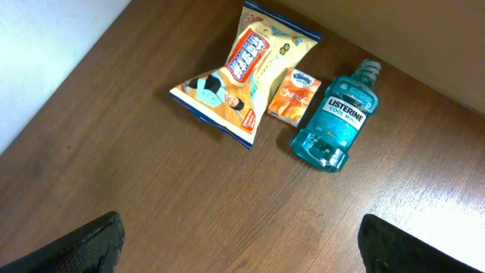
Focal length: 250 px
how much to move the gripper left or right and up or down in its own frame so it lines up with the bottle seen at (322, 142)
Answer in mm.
Right 113 millimetres, down 81 millimetres.
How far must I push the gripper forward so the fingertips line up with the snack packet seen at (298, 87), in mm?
291 millimetres.
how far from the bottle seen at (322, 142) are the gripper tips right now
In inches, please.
10.8 inches.
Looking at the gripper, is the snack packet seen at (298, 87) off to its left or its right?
Right.
